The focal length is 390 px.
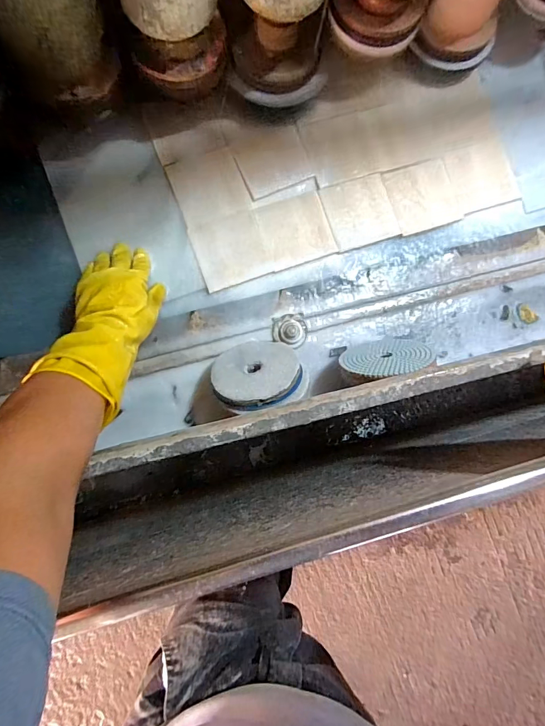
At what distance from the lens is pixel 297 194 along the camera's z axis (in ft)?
1.824

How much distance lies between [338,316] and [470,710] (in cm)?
118.8

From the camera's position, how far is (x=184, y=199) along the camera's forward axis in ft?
1.770

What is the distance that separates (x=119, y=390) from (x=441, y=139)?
0.560 m

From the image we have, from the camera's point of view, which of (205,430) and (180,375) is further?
(180,375)

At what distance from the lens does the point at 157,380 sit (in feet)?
1.743

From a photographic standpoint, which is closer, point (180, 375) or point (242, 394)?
point (242, 394)

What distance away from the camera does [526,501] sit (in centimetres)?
116.1

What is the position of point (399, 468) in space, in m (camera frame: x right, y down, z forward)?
(0.166, 0.139, 0.512)

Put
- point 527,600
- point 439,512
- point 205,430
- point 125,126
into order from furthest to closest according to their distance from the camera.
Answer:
point 527,600
point 125,126
point 205,430
point 439,512

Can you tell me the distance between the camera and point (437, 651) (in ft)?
3.467

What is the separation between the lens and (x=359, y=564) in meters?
1.095

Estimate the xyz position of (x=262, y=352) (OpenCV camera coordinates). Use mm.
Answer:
(-15, -14, 523)

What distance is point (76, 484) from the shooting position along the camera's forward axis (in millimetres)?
298

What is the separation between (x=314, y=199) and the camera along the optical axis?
0.559m

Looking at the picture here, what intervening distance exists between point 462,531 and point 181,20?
1.284m

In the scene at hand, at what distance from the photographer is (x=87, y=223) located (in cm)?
52.8

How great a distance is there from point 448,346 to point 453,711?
1.086 meters

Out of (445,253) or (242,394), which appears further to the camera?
(445,253)

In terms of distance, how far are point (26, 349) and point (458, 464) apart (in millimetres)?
549

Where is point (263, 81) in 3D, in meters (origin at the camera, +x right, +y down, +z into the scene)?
(-0.013, -0.365, 0.522)

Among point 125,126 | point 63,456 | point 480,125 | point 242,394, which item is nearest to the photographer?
point 63,456

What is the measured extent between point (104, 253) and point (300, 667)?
59.2 cm
